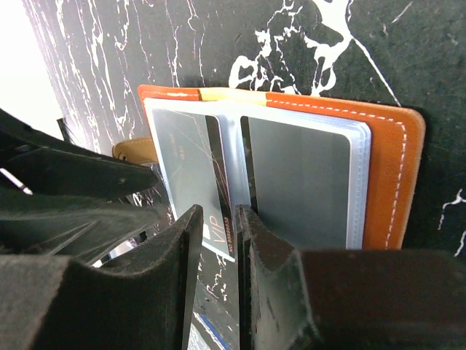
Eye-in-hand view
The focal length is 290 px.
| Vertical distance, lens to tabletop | 3.3 in |
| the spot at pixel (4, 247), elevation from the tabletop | 4.4 in |
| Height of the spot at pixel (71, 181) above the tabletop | 2.7 in |
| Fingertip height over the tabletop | 0.7 in |
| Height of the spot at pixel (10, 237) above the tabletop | 4.3 in |
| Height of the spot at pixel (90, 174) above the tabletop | 2.3 in |
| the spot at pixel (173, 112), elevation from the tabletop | 0.7 in |
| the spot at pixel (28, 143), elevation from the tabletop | 3.2 in |
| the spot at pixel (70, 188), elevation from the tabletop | 2.8 in |
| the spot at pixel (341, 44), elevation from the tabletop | 0.0 in |
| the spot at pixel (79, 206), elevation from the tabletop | 2.9 in |
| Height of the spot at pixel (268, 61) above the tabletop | 0.0 in |
